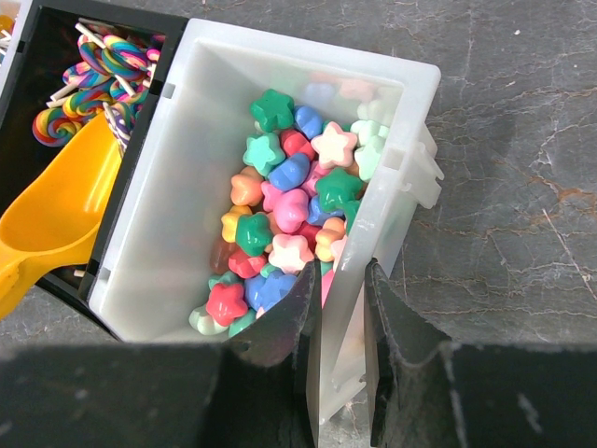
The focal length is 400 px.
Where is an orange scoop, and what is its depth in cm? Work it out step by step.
Pixel: (48, 226)
Endpoints: (6, 210), (66, 265)
Apparent span = √((66 − 6)² + (265 − 210)²) = 81 px
Real span ≈ 4.4 cm
Depth = focal length × real span ÷ apparent span = 400 × 4.4 ÷ 81 = 21.7 cm
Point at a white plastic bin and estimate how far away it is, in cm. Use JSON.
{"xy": [234, 61], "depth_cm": 18.6}
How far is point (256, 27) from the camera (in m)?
0.268
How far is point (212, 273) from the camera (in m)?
0.238
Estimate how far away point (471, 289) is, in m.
0.200
